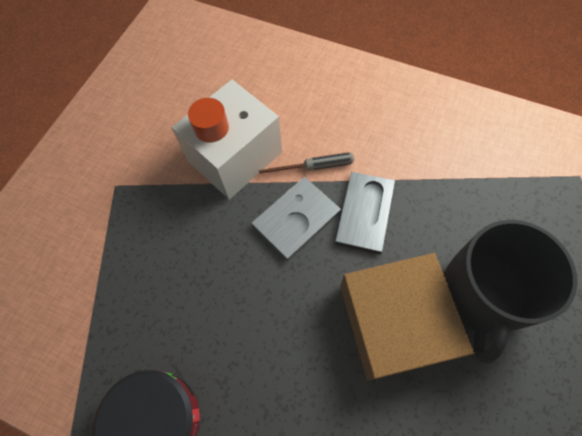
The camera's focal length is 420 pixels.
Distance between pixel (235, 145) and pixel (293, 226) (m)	0.105
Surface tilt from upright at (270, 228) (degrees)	90
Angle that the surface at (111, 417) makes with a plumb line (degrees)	90
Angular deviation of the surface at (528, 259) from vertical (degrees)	2
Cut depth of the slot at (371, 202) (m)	0.008
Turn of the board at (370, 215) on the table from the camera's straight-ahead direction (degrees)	19
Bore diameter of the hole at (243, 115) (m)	0.010
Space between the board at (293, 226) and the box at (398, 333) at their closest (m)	0.056
